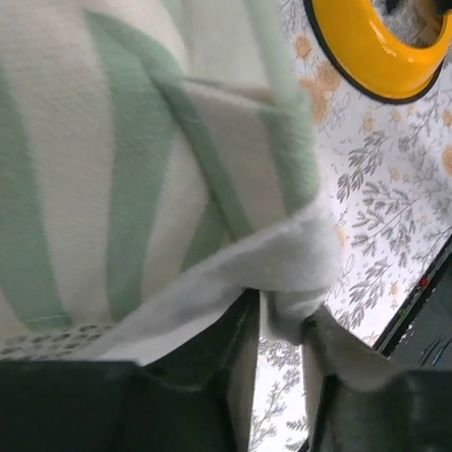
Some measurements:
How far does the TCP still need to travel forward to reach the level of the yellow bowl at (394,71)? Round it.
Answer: Close to 34 centimetres.
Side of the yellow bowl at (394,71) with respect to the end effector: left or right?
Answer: Right, I think.
